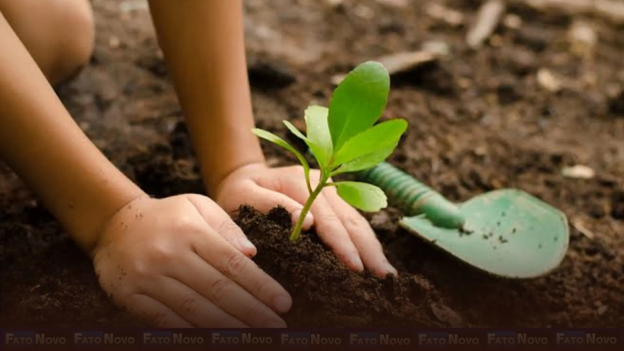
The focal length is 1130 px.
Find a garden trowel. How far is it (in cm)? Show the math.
Pixel: (480, 224)
Endpoints: (360, 179), (564, 252)
Apparent span = √((564 - 360)² + (252 - 179)²) = 217 px
True span ≈ 18.0 cm
Depth = focal length × true span / apparent span = 1130 × 18.0 / 217 = 93.7 cm
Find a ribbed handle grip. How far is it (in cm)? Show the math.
Pixel: (413, 195)
Endpoints: (364, 170), (462, 224)
Apparent span = √((462 - 364)² + (224 - 170)²) = 112 px
True span ≈ 9.5 cm
Depth = focal length × true span / apparent span = 1130 × 9.5 / 112 = 95.8 cm
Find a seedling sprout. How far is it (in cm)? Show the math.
Pixel: (347, 138)
Endpoints: (295, 240), (376, 62)
Apparent span = √((376 - 295)² + (240 - 62)²) = 196 px
True span ≈ 13.2 cm
Depth = focal length × true span / apparent span = 1130 × 13.2 / 196 = 76.1 cm
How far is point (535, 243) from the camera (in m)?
0.935
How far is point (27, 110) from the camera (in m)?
0.820
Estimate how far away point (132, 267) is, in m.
0.804
